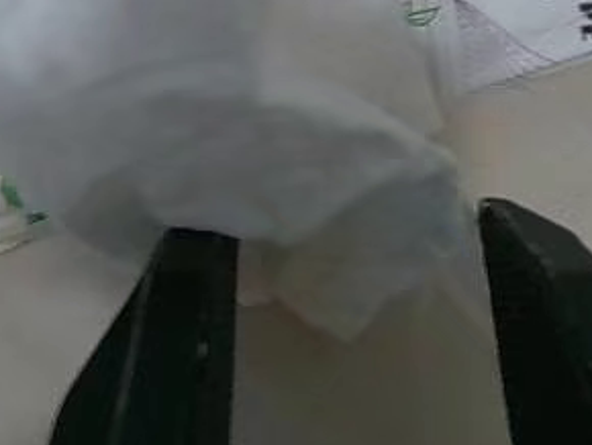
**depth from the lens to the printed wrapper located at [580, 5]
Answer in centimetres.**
Approximately 12.0 centimetres

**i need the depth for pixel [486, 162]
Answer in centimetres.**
Approximately 12.4 centimetres

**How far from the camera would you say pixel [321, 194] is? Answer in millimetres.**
Approximately 92 millimetres

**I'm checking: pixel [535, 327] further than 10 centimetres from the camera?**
No

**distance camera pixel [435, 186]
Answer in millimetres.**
Approximately 98 millimetres

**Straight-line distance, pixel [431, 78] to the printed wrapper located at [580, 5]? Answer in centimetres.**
Approximately 2.5 centimetres

